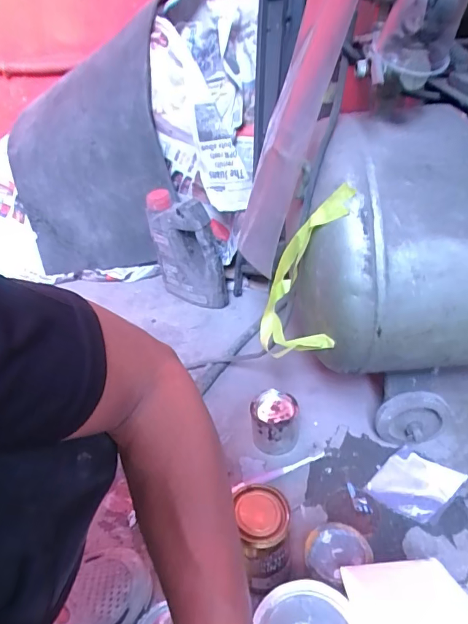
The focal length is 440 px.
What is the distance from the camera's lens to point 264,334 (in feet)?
1.864

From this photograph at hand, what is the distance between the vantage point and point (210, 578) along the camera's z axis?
252 mm

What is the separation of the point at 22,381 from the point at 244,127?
956 mm

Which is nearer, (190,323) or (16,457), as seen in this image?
(16,457)

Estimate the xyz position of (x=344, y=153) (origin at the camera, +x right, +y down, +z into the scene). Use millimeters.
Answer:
(116, -167, 460)

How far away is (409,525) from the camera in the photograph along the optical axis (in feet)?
1.931

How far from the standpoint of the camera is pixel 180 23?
1249 millimetres

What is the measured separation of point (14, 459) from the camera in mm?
241

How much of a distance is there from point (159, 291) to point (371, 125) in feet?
2.448

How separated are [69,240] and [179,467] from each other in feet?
3.408

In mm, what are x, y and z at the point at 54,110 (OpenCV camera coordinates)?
(-444, -500, 1082)

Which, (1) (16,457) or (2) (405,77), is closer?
(1) (16,457)

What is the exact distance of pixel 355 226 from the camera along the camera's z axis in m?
0.450

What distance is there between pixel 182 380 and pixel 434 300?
0.978 feet

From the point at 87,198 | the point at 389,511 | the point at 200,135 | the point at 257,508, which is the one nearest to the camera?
the point at 257,508

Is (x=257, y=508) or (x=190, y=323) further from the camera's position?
(x=190, y=323)

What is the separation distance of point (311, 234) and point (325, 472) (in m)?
0.376

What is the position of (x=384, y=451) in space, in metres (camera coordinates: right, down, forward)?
(0.236, 0.219, 0.684)

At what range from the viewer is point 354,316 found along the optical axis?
1.570ft

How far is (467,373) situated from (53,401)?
765 mm

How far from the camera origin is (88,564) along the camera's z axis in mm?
552

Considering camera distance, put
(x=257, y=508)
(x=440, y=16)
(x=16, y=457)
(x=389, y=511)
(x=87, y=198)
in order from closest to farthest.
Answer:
1. (x=16, y=457)
2. (x=440, y=16)
3. (x=257, y=508)
4. (x=389, y=511)
5. (x=87, y=198)

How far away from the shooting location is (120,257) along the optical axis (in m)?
1.185
